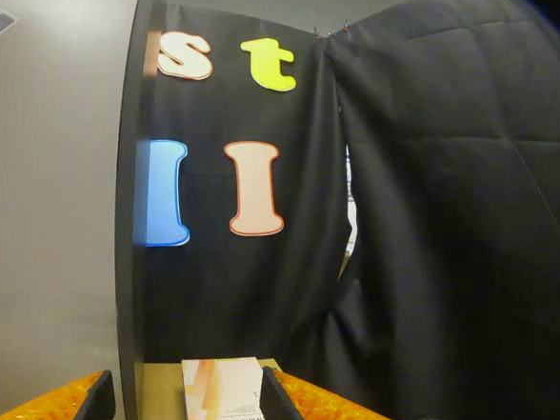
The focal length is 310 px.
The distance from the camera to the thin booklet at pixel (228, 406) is 40.7 cm.
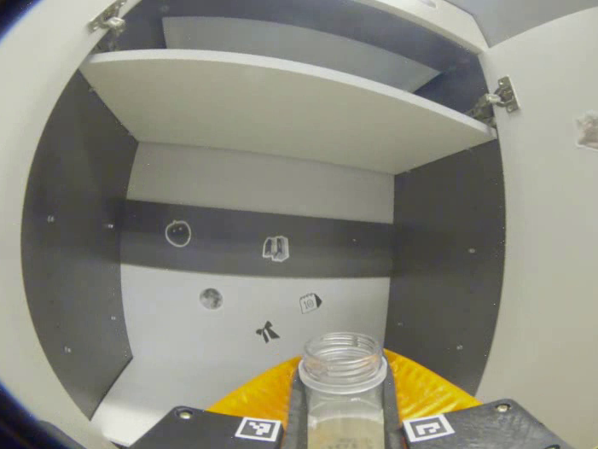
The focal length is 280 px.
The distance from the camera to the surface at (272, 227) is 45.7 cm.
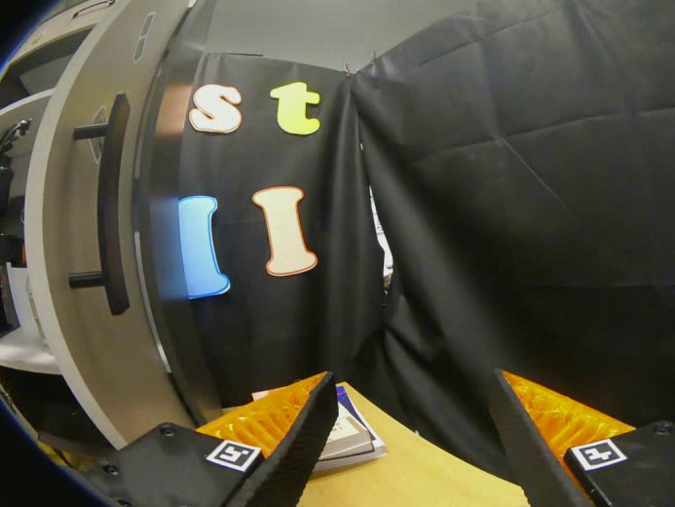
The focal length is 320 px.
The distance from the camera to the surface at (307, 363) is 94.2 cm.
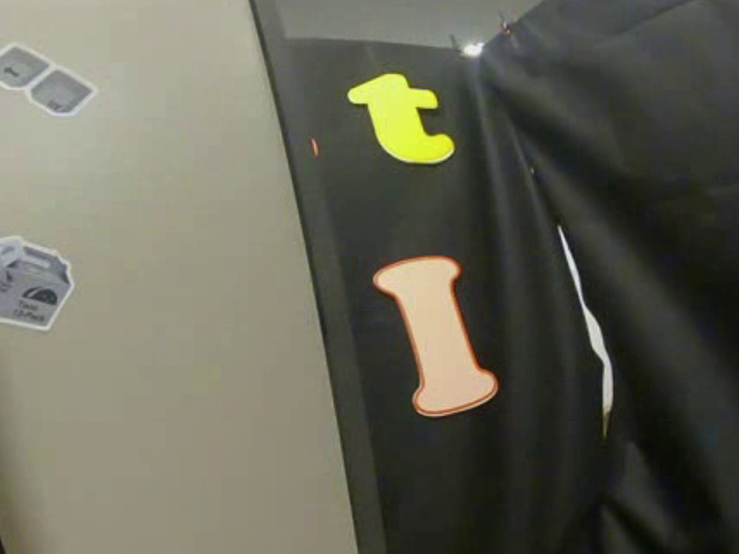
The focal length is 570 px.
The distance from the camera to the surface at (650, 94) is 80.5 cm.
